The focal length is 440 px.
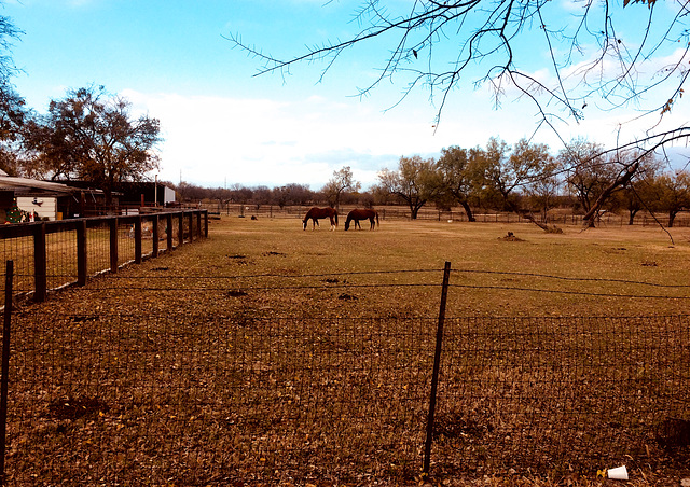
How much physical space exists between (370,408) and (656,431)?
2.42m

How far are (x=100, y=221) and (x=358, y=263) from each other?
6.75 m

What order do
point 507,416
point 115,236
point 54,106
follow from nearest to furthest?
point 507,416 → point 115,236 → point 54,106

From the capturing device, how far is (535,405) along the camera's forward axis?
4.10 m

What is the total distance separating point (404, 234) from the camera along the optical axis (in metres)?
26.7

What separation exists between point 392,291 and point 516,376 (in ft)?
14.3

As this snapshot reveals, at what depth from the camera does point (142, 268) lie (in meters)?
10.8

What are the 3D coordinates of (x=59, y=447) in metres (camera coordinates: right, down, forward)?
(-2.06, 1.48, 3.16)

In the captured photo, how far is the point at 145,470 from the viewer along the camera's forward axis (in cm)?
294

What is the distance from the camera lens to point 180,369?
15.0 ft

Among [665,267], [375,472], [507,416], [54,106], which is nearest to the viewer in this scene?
[375,472]

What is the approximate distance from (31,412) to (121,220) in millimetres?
7788

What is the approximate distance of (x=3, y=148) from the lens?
2700cm

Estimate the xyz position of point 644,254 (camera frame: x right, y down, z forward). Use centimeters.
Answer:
(1200, 45, 1755)

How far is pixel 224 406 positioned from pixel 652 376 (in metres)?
4.59

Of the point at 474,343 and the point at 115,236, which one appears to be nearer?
the point at 474,343

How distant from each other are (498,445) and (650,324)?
16.1 feet

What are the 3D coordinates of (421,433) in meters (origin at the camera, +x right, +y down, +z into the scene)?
(0.62, 1.55, 3.55)

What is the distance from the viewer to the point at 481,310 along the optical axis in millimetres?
7520

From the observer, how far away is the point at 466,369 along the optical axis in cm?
482

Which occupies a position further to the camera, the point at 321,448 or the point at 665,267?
the point at 665,267

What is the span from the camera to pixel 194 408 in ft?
12.4

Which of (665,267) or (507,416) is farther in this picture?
(665,267)
